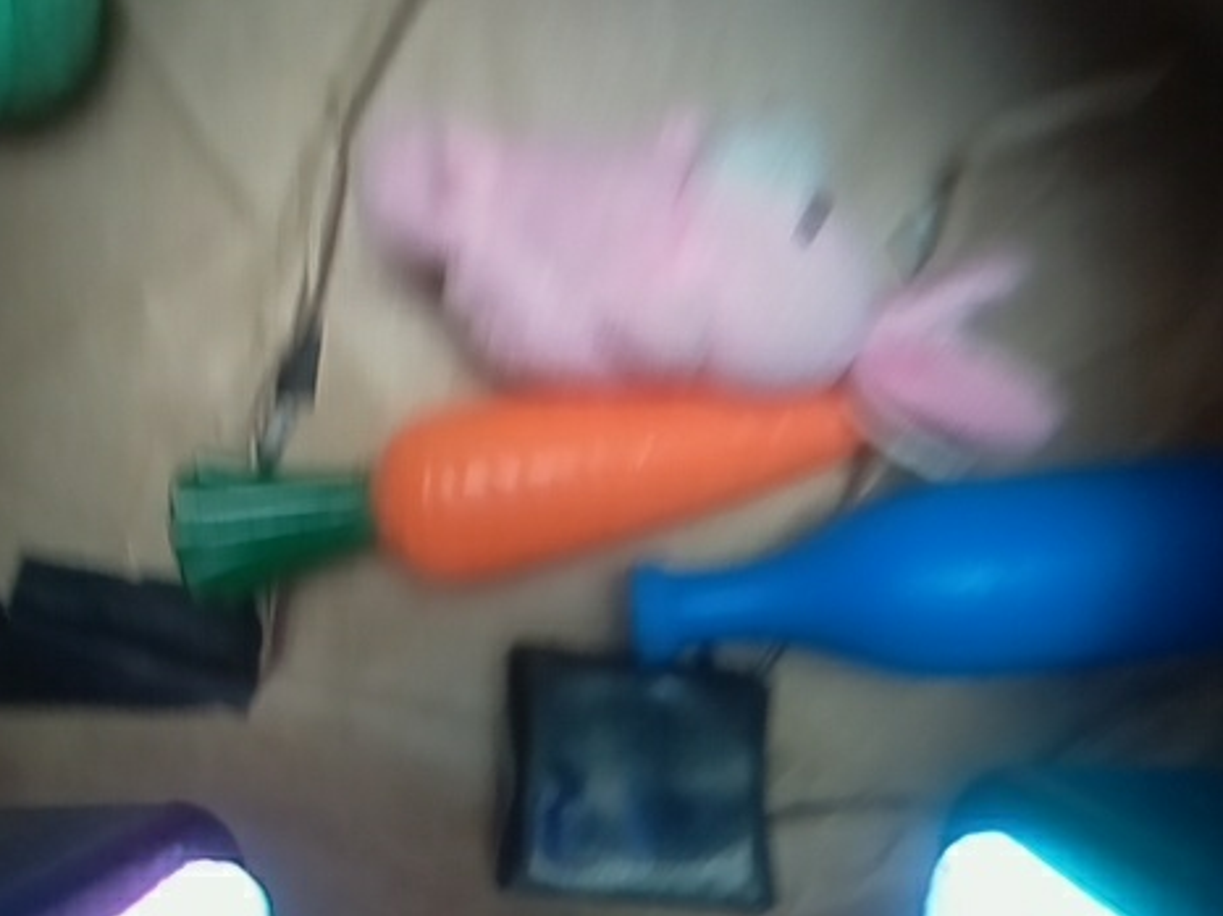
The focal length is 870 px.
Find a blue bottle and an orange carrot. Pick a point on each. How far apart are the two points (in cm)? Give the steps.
Blue bottle: pixel (1163, 555), depth: about 12.8 cm
Orange carrot: pixel (492, 486), depth: about 13.5 cm
Gap across the image: about 10.4 cm
Depth gap = 13.5 - 12.8 = 0.7 cm
Straight-line distance = sqrt(gap across the image^2 + depth gap^2) = sqrt(10.4^2 + 0.7^2) = 10.4 cm
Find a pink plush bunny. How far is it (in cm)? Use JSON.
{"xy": [610, 266], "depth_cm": 11.7}
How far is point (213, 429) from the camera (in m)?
0.15
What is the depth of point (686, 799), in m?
0.14
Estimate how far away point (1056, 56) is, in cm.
14.2
